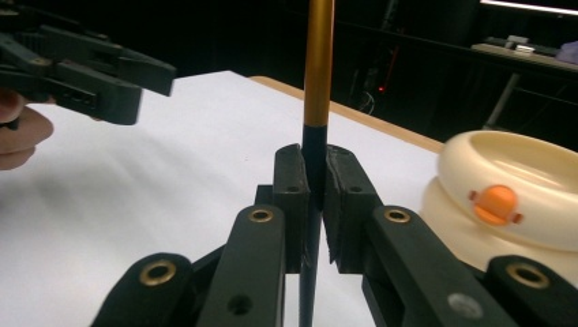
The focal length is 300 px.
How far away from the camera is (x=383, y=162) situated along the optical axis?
1.205 ft

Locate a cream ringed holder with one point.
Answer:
[518,198]

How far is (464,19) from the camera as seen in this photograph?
138.1 centimetres

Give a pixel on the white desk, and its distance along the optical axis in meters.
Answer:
[169,177], 0.291 meters

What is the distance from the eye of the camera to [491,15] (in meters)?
1.383

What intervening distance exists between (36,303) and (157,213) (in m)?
0.093

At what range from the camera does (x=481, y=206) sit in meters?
0.162

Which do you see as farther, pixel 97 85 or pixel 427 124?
pixel 427 124

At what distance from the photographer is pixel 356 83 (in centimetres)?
188.1

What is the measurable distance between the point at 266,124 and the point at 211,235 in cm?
22.2

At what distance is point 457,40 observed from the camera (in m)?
1.415

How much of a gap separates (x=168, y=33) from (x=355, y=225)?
1.399 m

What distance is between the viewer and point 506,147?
21.4 cm

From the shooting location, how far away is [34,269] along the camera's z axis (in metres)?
0.192

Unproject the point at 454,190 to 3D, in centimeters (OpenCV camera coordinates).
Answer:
(10.1, 1.7, 18.0)

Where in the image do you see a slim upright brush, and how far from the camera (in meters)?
(316, 82), 0.075 meters

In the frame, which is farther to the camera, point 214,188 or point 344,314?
point 214,188

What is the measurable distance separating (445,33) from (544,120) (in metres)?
0.603

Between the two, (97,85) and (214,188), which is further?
(214,188)

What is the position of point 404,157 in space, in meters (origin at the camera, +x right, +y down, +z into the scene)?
(0.150, -0.007, 0.386)
